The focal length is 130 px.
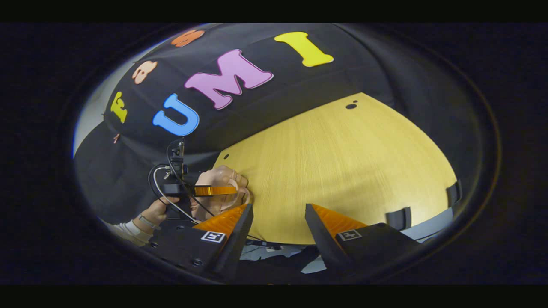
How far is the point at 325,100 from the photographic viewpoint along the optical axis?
23.46 inches

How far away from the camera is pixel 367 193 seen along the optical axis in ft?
0.81

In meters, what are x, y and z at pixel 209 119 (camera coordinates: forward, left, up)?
(0.661, 0.393, 0.303)

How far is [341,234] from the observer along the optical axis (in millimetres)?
70

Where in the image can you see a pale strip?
(87,124)

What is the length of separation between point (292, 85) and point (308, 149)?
38.8 cm

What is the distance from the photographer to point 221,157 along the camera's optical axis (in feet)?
2.87

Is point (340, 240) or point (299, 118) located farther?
point (299, 118)

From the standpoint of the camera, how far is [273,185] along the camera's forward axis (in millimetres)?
455

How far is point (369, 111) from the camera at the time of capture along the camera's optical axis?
1.251 feet

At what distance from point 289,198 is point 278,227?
10.9 cm

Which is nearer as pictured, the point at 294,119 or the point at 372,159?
the point at 372,159

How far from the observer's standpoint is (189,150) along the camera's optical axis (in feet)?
2.40

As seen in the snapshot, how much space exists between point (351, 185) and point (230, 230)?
0.31 m

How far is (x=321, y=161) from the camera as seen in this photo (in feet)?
1.30

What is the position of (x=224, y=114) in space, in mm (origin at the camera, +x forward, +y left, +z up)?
(652, 286, 322)

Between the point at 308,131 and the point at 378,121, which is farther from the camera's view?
the point at 308,131

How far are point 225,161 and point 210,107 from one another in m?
0.40
